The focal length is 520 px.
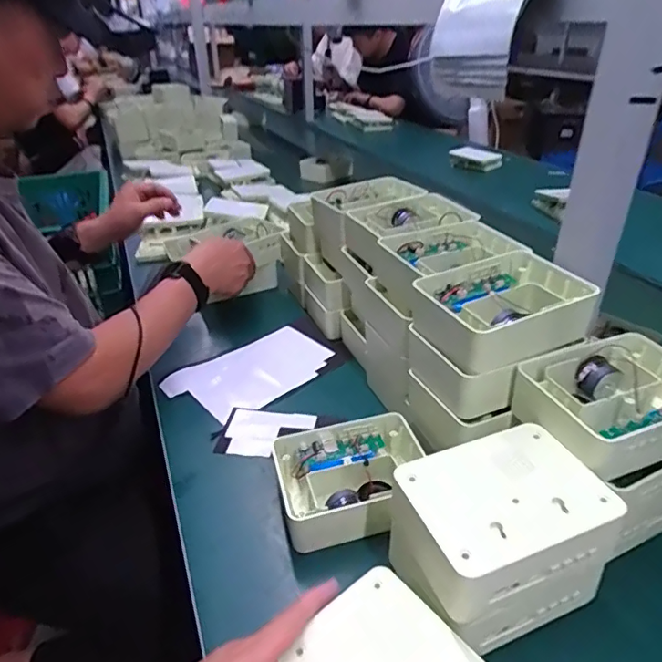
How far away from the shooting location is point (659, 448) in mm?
401

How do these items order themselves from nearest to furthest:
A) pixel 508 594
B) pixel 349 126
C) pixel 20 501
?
pixel 508 594 < pixel 20 501 < pixel 349 126

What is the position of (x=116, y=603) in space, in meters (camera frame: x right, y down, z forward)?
(-0.334, 0.423, 0.801)

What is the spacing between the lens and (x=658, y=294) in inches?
31.84

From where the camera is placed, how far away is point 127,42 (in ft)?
1.924

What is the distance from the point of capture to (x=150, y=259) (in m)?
1.023

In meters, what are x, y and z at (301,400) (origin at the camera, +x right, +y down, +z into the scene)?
(-0.038, 0.088, 0.653)

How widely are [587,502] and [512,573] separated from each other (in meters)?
0.077

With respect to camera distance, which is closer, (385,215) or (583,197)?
(583,197)

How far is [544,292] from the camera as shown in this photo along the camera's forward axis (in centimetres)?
50.5

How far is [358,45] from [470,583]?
2.519 m

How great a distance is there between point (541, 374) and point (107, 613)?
29.35 inches

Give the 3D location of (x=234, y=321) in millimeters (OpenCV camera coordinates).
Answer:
(-165, -16, 882)

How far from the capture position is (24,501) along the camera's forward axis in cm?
64.5

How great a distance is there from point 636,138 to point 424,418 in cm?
31.7

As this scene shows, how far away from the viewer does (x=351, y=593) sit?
0.373 meters

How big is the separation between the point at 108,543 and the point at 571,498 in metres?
0.671

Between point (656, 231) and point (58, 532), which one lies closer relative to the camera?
point (58, 532)

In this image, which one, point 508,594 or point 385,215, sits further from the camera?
point 385,215

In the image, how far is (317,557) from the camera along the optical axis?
473mm

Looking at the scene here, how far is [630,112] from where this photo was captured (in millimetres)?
424

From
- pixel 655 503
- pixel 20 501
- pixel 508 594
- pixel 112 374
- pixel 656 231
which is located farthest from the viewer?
pixel 656 231

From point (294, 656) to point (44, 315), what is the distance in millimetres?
399
